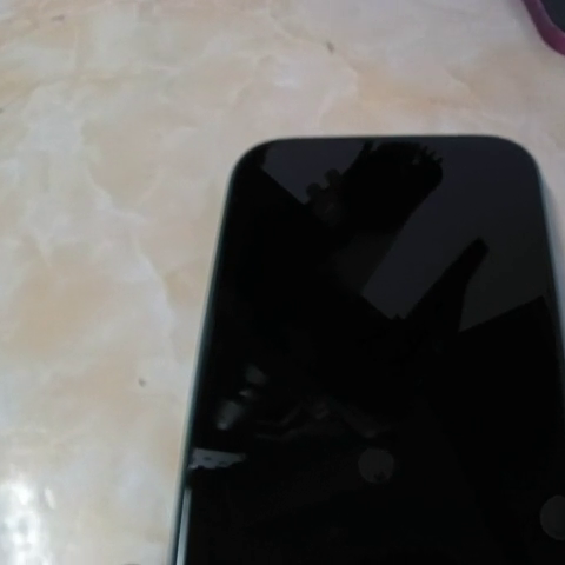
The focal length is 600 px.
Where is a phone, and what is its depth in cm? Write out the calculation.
Location: (381, 411)
Endpoints: (200, 350), (564, 350)
Span in the image = 564 − 200 = 364 px
True span ≈ 7.1 cm
Depth = focal length × true span ÷ span in the image = 600 × 7.1 ÷ 364 = 11.7 cm
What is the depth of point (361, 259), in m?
0.123
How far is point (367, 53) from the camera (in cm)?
16.9
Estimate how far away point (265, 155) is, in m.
0.138
